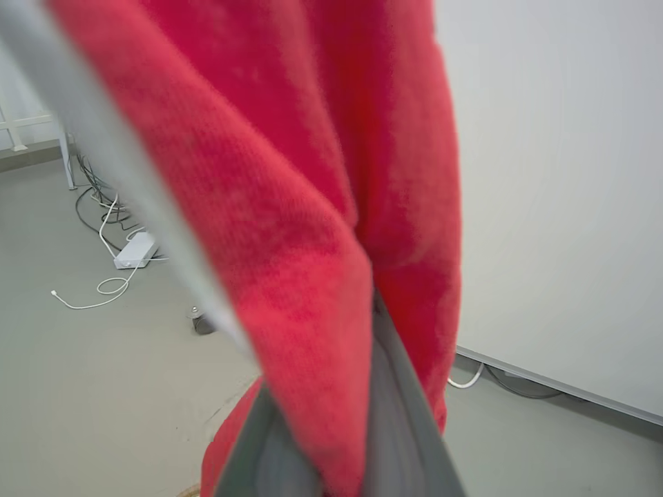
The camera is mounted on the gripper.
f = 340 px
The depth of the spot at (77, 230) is 130.2 cm.
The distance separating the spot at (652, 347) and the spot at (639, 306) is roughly 7.8 cm.
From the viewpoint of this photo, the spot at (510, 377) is 69.4 cm away.
